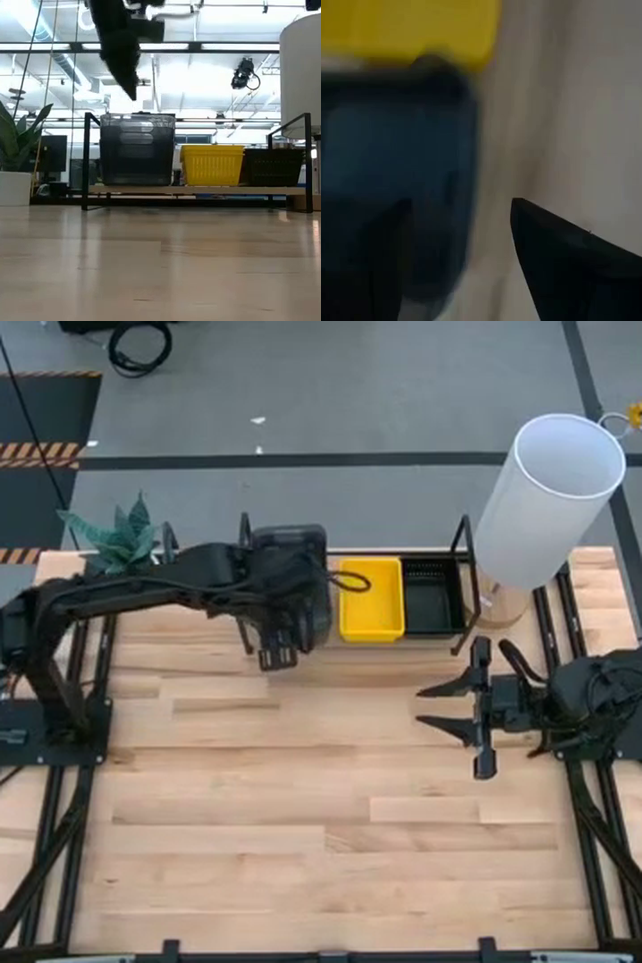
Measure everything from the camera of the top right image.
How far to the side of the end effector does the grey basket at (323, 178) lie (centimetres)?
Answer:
left: 13.6 cm
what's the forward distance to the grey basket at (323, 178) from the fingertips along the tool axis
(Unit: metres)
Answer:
0.182 m
